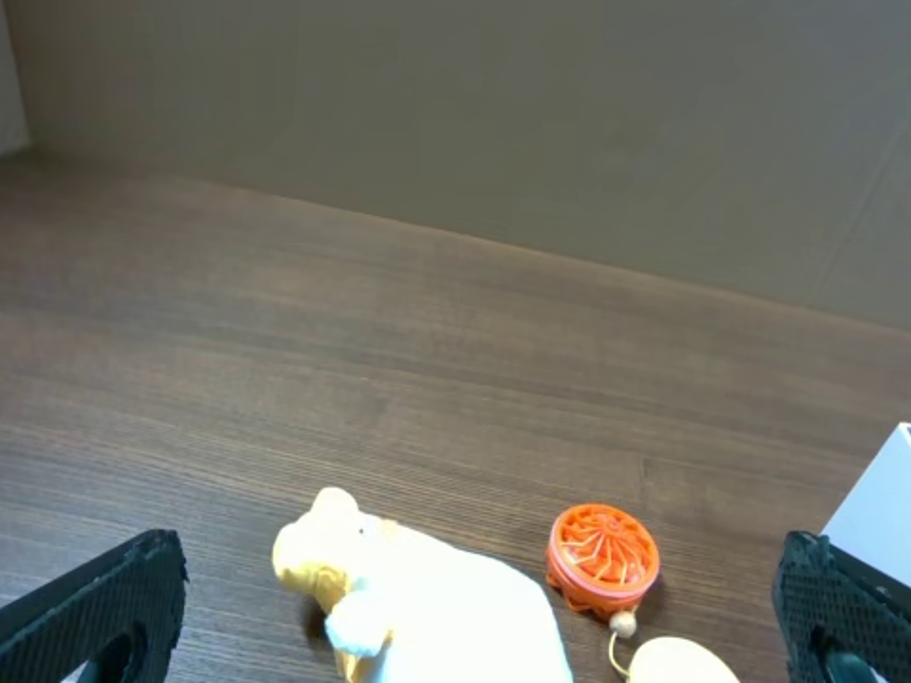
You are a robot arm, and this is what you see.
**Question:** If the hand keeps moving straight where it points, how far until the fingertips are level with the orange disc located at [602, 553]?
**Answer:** 14.3 cm

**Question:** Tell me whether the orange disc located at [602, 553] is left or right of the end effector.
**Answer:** Right

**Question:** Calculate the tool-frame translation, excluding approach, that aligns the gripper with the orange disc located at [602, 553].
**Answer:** Right by 5.6 cm and down by 14.2 cm

